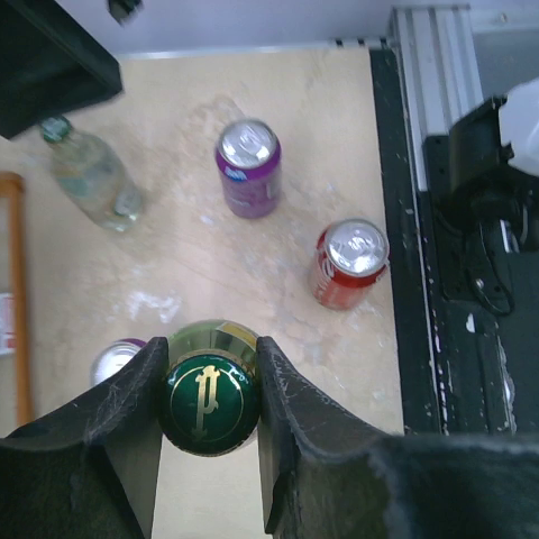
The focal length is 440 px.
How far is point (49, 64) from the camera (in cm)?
19.2
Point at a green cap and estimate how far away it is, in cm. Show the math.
Location: (221, 392)
Edge pixels: (158, 402), (259, 402)
Span in the image = 259 - 158 = 101 px
True span ≈ 2.1 cm
Distance = focal length * true span / span in the image = 440 * 2.1 / 101 = 9.1 cm
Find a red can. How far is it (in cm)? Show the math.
Location: (353, 249)
Edge pixels: (318, 242), (372, 284)
Span in the image = sqrt((372 - 318)^2 + (284 - 242)^2) = 68 px
True span ≈ 5.9 cm
Distance = focal length * true span / span in the image = 440 * 5.9 / 68 = 38.2 cm
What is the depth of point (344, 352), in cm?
46.3
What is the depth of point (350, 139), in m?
0.539
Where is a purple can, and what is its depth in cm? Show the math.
Location: (248, 151)
Edge pixels: (219, 168), (280, 168)
Span in the image = 280 - 219 = 61 px
True span ≈ 5.9 cm
Distance = focal length * true span / span in the image = 440 * 5.9 / 61 = 42.6 cm
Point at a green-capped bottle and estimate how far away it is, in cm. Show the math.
Location: (87, 167)
Edge pixels: (64, 191), (114, 151)
Span in the image = sqrt((114 - 64)^2 + (191 - 151)^2) = 64 px
True span ≈ 6.2 cm
Distance = focal length * true span / span in the image = 440 * 6.2 / 64 = 42.6 cm
